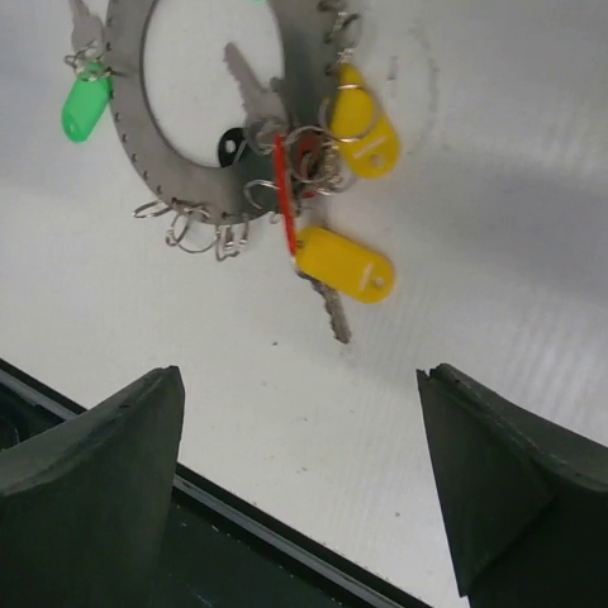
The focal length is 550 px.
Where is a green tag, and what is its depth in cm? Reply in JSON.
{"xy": [89, 95], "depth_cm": 29.1}
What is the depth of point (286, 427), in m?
0.285
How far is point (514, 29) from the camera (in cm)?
18.5
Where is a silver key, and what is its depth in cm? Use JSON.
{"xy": [332, 298], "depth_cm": 25.0}
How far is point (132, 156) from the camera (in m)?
0.289
